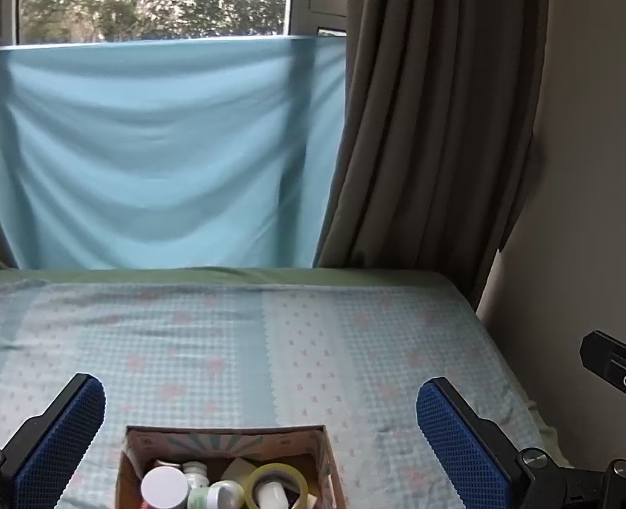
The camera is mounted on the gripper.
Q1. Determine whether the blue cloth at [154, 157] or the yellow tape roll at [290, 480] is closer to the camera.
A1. yellow tape roll

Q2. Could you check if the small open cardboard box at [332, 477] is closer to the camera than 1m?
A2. yep

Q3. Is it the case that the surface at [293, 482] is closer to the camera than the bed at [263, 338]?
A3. yep

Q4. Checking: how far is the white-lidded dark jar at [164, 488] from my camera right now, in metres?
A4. 0.435

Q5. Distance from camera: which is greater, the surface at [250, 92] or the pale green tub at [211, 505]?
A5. surface at [250, 92]

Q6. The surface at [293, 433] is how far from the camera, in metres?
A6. 0.554

